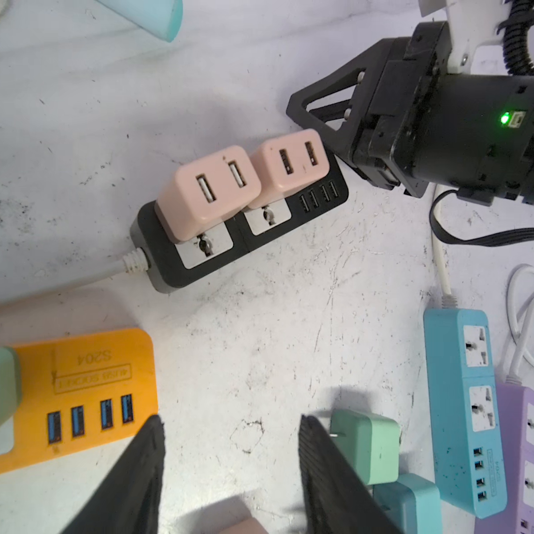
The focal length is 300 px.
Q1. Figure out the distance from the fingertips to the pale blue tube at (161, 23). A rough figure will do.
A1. Approximately 23 cm

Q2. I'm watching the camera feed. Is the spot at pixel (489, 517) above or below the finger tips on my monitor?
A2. Below

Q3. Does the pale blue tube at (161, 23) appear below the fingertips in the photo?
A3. No

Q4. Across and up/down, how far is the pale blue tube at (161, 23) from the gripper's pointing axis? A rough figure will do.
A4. 5 cm to the left and 13 cm up

